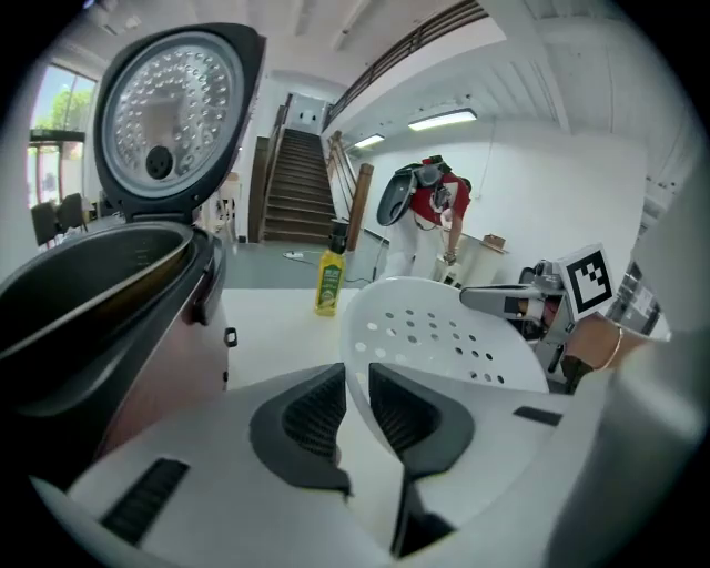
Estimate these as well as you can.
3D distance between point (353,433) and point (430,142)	372 cm.
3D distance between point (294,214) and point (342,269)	253 cm.
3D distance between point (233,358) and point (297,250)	198 cm.
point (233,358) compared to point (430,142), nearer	Point (233,358).
